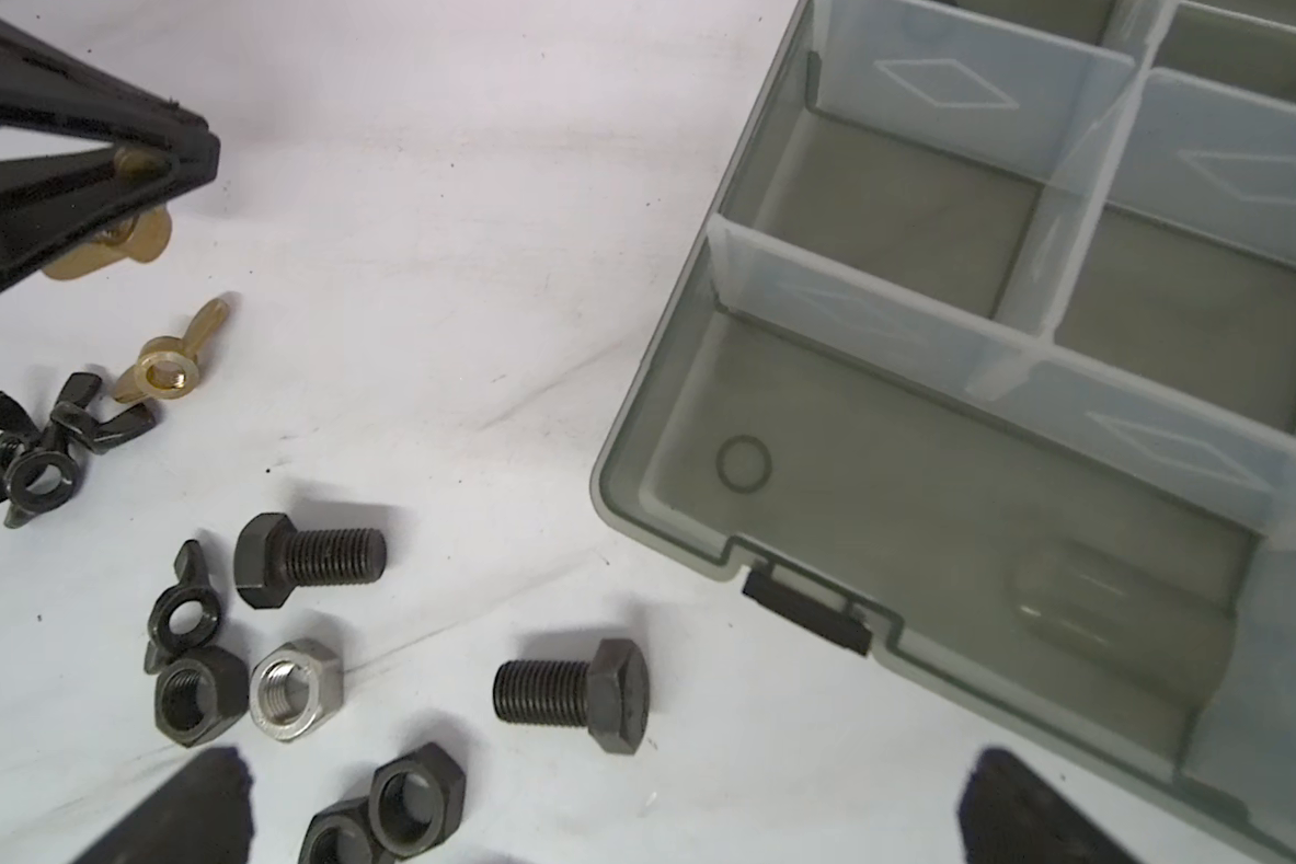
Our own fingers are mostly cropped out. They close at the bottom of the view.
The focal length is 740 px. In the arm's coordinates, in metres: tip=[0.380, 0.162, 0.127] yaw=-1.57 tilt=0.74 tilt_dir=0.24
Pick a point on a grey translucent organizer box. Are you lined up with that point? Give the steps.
Grey translucent organizer box: pixel (1154, 390)
Spot straight below the gripper: (693, 688)
Error right in the image ≈ 0.098 m
Error up in the image ≈ 0.061 m
Image right, in the arm's axes = (cos(yaw), sin(yaw)) = (cos(-1.57), sin(-1.57)) = (0.001, -1.000)
Image up, in the arm's axes = (-sin(yaw), cos(yaw)) = (1.000, 0.001)
Move = error right × image right + error up × image up = 0.098 × (0.001, -1.000) + 0.061 × (1.000, 0.001) = (0.061, -0.098) m
Goal = tip + move = (0.380, 0.162) + (0.061, -0.098) = (0.441, 0.064) m
Distance to move = √(0.061² + (-0.098)²) = 0.115 m
Lined up (within 0.02 m)? 0.115 ≥ 0.02, so no
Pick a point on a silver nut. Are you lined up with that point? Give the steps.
Silver nut: pixel (299, 672)
Spot straight below the gripper: (693, 688)
Error right in the image ≈ -0.122 m
Error up in the image ≈ 0.001 m
Image right, in the arm's axes = (cos(yaw), sin(yaw)) = (cos(-1.57), sin(-1.57)) = (0.001, -1.000)
Image up, in the arm's axes = (-sin(yaw), cos(yaw)) = (1.000, 0.001)
Move = error right × image right + error up × image up = -0.122 × (0.001, -1.000) + 0.001 × (1.000, 0.001) = (0.001, 0.122) m
Goal = tip + move = (0.380, 0.162) + (0.001, 0.122) = (0.381, 0.284) m
Distance to move = √(0.001² + 0.122²) = 0.122 m
Lined up (within 0.02 m)? 0.122 ≥ 0.02, so no
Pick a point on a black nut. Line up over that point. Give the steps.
Black nut: pixel (416, 786)
Spot straight below the gripper: (693, 688)
Error right in the image ≈ -0.080 m
Error up in the image ≈ -0.027 m
Image right, in the arm's axes = (cos(yaw), sin(yaw)) = (cos(-1.57), sin(-1.57)) = (0.001, -1.000)
Image up, in the arm's axes = (-sin(yaw), cos(yaw)) = (1.000, 0.001)
Move = error right × image right + error up × image up = -0.080 × (0.001, -1.000) + (-0.027) × (1.000, 0.001) = (-0.027, 0.080) m
Goal = tip + move = (0.380, 0.162) + (-0.027, 0.080) = (0.353, 0.242) m
Distance to move = √((-0.027)² + 0.080²) = 0.084 m
Lined up already (within 0.02 m)? 0.084 ≥ 0.02, so no
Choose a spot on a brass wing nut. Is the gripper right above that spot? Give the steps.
Brass wing nut: pixel (168, 367)
Spot straight below the gripper: (693, 688)
Error right in the image ≈ -0.180 m
Error up in the image ≈ 0.094 m
Image right, in the arm's axes = (cos(yaw), sin(yaw)) = (cos(-1.57), sin(-1.57)) = (0.001, -1.000)
Image up, in the arm's axes = (-sin(yaw), cos(yaw)) = (1.000, 0.001)
Move = error right × image right + error up × image up = -0.180 × (0.001, -1.000) + 0.094 × (1.000, 0.001) = (0.094, 0.180) m
Goal = tip + move = (0.380, 0.162) + (0.094, 0.180) = (0.474, 0.342) m
Distance to move = √(0.094² + 0.180²) = 0.203 m
Lined up (within 0.02 m)? 0.203 ≥ 0.02, so no
